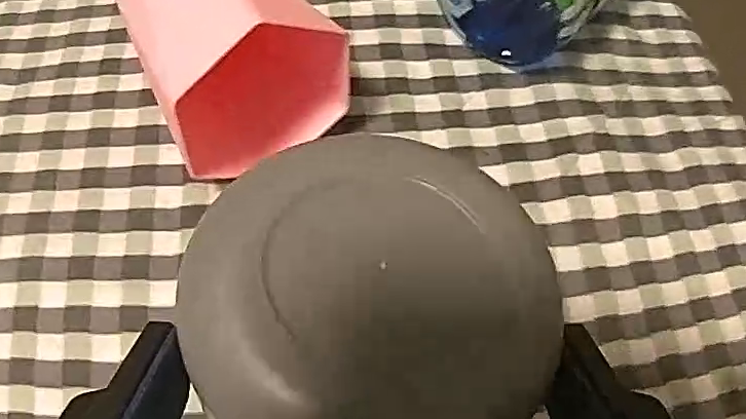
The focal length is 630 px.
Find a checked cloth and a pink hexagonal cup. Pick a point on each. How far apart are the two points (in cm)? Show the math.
Checked cloth: at (30, 212), depth: about 21.5 cm
Pink hexagonal cup: at (247, 68), depth: about 19.1 cm
Gap across the image: about 10.1 cm
Depth gap = 21.5 - 19.1 = 2.4 cm
Distance = sqrt(gap across the image^2 + depth gap^2) = sqrt(10.1^2 + 2.4^2) = 10.4 cm
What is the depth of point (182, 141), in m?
0.196
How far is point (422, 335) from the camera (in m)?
0.094
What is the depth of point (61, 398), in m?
0.179
